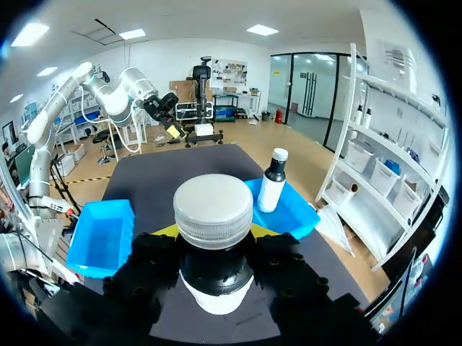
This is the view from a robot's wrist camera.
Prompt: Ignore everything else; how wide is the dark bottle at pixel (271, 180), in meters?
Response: 0.063 m or so.

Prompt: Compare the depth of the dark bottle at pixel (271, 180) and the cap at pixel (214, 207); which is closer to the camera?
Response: That would be the cap.

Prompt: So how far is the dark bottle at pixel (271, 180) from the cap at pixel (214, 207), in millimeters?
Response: 344 mm

